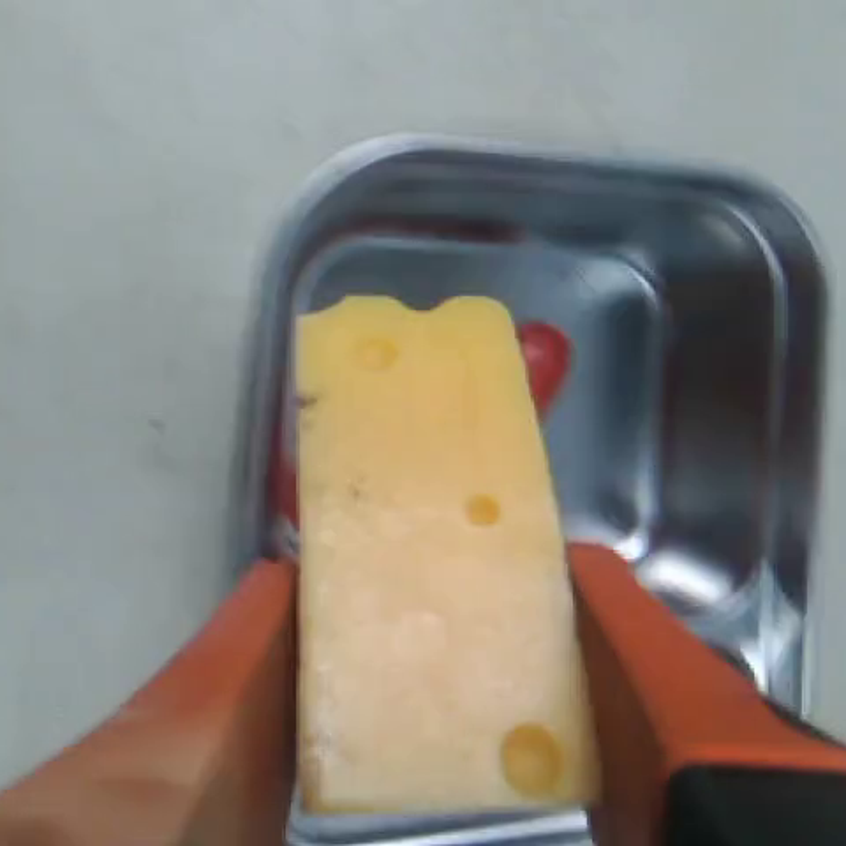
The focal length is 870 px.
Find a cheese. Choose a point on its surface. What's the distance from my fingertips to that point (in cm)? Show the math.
Where the fingertips would meet: at (423, 616), depth ≈ 12.0 cm
Cheese: at (443, 691), depth ≈ 9.6 cm
Forward = object depth - fingertip depth = 9.6 - 12.0 = -2.4 cm
Right of the fingertips ≈ 0.2 cm
Down from the fingertips ≈ 0.2 cm
Distance = √(forward² + right² + down²) = √((-2.4)² + 0.2² + 0.2²) = 2.4 cm
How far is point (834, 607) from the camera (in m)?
0.30
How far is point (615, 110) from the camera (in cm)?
27.5
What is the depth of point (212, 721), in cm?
7.8
